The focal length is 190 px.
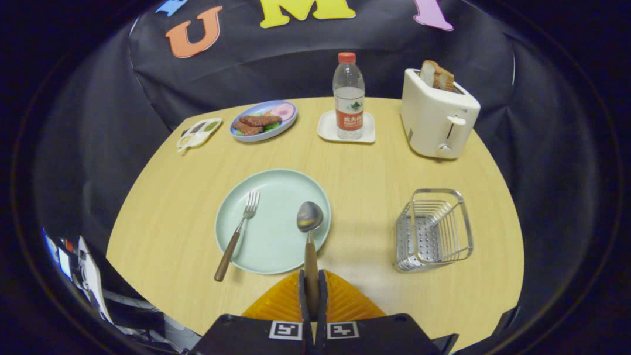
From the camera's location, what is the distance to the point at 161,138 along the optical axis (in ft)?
2.599

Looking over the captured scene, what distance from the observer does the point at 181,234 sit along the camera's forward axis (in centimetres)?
31.3

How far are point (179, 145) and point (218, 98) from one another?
35.6 cm

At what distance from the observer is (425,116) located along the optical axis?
29.0 cm

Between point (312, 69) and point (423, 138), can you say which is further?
point (312, 69)

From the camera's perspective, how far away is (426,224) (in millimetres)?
263

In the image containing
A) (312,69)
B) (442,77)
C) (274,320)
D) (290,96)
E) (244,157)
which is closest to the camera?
(274,320)

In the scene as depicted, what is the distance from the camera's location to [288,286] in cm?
10.3

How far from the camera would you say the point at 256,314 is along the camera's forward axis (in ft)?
0.219

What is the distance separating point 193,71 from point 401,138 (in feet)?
2.947

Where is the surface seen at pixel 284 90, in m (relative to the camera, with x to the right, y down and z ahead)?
(-0.124, -0.408, 0.687)

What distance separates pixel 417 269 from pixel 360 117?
0.340 metres

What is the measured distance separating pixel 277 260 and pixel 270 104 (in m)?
0.532

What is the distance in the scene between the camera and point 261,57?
0.560m

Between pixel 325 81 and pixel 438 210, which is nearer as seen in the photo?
pixel 438 210

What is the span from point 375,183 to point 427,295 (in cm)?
24.6

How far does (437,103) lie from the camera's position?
250 mm

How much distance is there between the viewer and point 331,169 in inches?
15.01

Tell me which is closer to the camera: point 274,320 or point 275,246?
point 274,320

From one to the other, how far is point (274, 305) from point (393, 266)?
219mm

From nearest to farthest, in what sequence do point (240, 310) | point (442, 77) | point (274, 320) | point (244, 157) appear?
point (274, 320) → point (240, 310) → point (442, 77) → point (244, 157)

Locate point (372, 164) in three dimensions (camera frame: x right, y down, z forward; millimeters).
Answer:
(116, -31, 374)

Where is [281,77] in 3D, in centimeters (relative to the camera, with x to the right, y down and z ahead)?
(-13.1, -45.7, 63.7)
